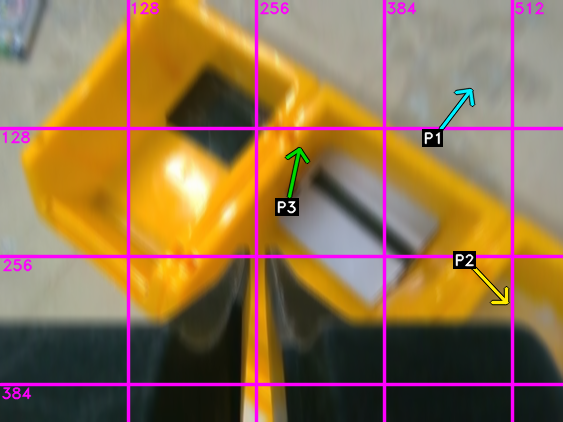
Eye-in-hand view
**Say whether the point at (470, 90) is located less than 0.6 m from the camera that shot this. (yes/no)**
yes

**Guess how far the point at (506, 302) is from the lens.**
0.255 m

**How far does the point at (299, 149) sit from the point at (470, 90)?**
0.152 m

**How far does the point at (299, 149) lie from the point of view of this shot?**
0.218 m

